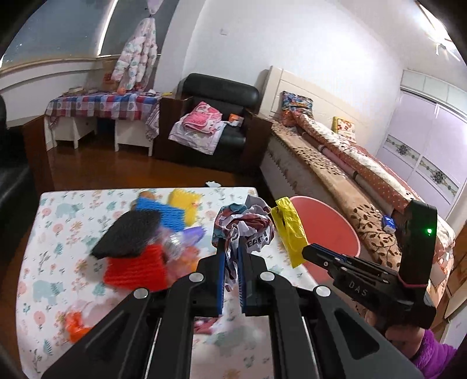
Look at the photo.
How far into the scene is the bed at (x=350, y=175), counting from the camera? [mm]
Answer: 863 mm
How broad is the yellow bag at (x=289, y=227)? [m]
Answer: 0.034 m
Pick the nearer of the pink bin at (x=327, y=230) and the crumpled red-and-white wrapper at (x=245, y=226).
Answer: the crumpled red-and-white wrapper
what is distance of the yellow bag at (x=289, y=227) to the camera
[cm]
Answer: 22.2 cm
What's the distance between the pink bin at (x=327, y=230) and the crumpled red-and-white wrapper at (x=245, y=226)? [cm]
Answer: 43.0 cm
